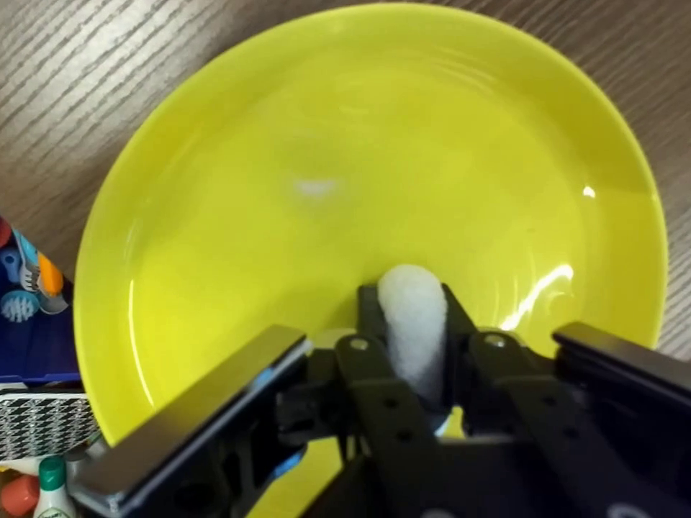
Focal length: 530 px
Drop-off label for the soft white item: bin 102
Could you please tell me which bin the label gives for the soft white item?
Bin 102

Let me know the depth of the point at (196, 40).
150 mm

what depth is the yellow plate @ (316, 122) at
159 mm

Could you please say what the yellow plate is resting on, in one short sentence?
The yellow plate is resting on a brown wood-grain surface.

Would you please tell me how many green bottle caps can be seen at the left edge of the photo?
One green cap

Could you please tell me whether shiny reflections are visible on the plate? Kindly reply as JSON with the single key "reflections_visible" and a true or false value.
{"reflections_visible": true}

